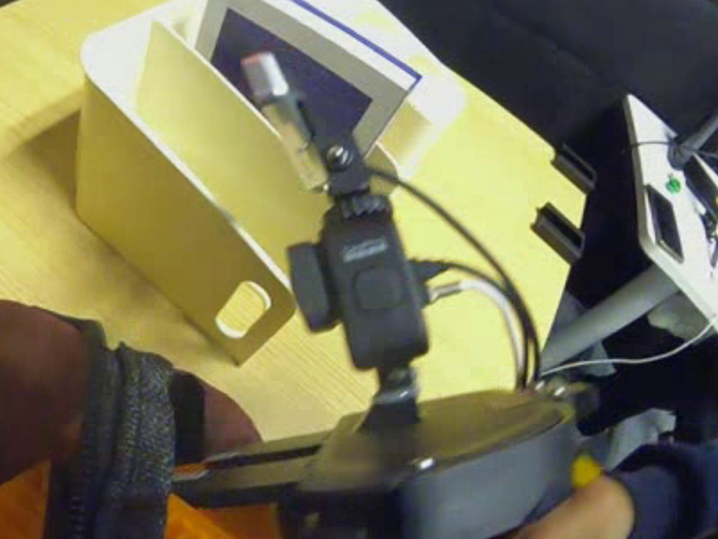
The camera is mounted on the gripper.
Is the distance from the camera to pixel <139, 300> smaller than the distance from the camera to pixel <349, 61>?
no
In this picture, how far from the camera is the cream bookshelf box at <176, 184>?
13.9 inches
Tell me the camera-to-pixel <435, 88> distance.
21.2 inches
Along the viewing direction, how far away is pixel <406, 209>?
26.2 inches
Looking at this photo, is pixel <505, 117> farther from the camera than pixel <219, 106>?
yes
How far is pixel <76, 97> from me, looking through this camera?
20.9 inches
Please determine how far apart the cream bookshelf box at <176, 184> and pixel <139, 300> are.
6.2 inches
